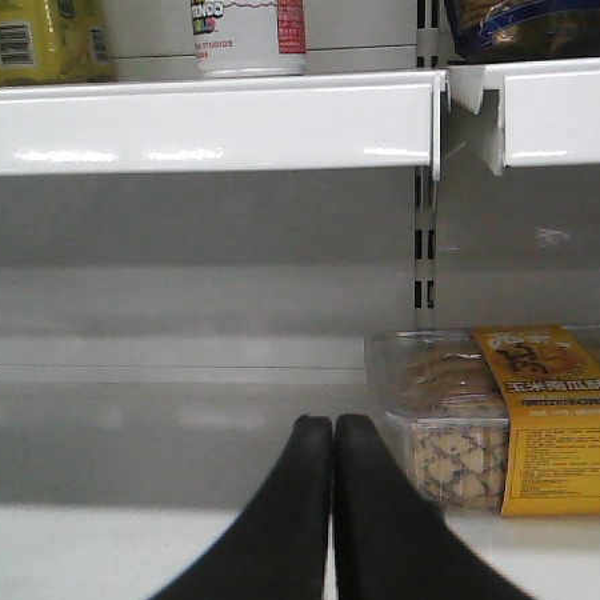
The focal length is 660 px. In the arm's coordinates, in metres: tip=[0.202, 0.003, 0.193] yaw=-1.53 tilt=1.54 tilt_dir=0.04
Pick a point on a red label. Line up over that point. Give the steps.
Red label: pixel (292, 23)
Spot straight below the gripper: below the picture
Error right in the picture ~ -0.014 m
Error up in the picture ~ 0.229 m
Picture right, in the arm's axes = (cos(yaw), sin(yaw)) = (cos(-1.53), sin(-1.53)) = (0.041, -0.999)
Picture up, in the arm's axes = (-sin(yaw), cos(yaw)) = (0.999, 0.041)
Move = error right * picture right + error up * picture up = -0.014 * (0.041, -0.999) + 0.229 * (0.999, 0.041) = (0.228, 0.023) m
Target = tip + move = (0.202, 0.003) + (0.228, 0.023) = (0.430, 0.026) m
Distance to move = sqrt(0.228**2 + 0.023**2) = 0.229 m
Already lined up (within 0.02 m)? 0.229 >= 0.02, so no
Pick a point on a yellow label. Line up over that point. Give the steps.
Yellow label: pixel (570, 416)
Spot straight below the gripper: below the picture
Error right in the picture ~ 0.146 m
Error up in the picture ~ 0.249 m
Picture right, in the arm's axes = (cos(yaw), sin(yaw)) = (cos(-1.53), sin(-1.53)) = (0.041, -0.999)
Picture up, in the arm's axes = (-sin(yaw), cos(yaw)) = (0.999, 0.041)
Move = error right * picture right + error up * picture up = 0.146 * (0.041, -0.999) + 0.249 * (0.999, 0.041) = (0.255, -0.136) m
Target = tip + move = (0.202, 0.003) + (0.255, -0.136) = (0.457, -0.133) m
Distance to move = sqrt(0.255**2 + (-0.136)**2) = 0.289 m
Already lined up (within 0.02 m)? 0.289 >= 0.02, so no
